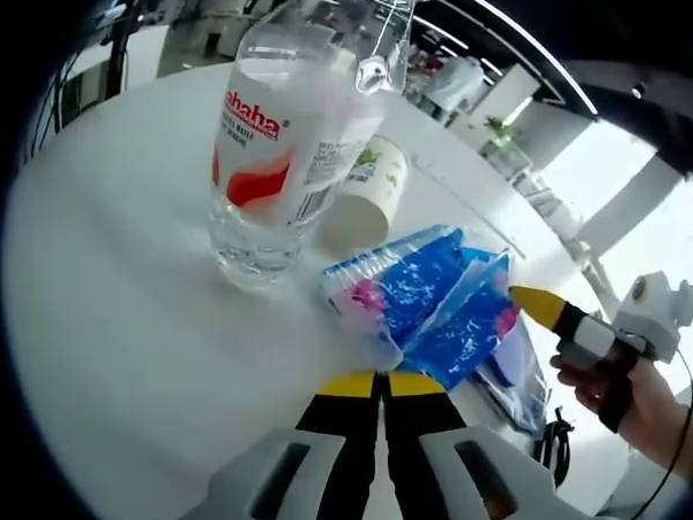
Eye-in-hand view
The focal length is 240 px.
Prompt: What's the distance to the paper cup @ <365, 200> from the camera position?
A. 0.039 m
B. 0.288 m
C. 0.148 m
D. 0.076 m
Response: C

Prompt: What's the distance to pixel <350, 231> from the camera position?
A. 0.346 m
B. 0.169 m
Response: B

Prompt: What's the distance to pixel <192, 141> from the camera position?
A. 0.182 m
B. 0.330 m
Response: A

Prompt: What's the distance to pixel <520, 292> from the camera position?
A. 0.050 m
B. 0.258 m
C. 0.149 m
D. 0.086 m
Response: C

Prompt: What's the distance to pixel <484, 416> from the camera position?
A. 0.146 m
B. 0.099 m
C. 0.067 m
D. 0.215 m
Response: A

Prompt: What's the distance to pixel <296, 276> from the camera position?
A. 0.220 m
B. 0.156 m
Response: B

